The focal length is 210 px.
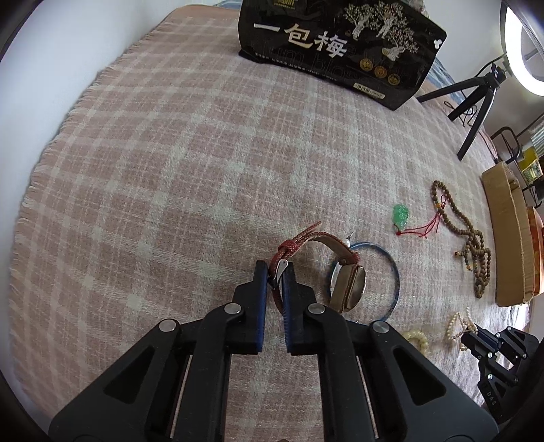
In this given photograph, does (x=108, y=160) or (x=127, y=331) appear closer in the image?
(x=127, y=331)

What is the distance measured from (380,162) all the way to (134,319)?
9.95 inches

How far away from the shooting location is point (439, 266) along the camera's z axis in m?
0.163

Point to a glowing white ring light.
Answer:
(524,51)

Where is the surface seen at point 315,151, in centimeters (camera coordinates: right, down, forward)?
(3.7, -5.5, 17.5)

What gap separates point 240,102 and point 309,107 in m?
0.070

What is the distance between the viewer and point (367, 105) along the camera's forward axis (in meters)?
0.220

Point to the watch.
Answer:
[346, 285]

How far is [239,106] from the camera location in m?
0.177

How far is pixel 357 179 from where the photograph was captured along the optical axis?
17.5 cm

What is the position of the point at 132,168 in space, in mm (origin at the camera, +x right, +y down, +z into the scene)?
(-113, -37, 139)

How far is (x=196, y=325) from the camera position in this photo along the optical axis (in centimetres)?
6.6

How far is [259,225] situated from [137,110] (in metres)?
0.167

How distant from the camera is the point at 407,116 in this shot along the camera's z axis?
238 millimetres

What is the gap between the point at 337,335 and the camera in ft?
0.189

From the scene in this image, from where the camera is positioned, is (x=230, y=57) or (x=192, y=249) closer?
(x=192, y=249)

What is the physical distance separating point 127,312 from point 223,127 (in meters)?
0.165

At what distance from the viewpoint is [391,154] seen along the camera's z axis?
0.197 m

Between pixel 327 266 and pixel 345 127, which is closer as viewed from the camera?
pixel 327 266
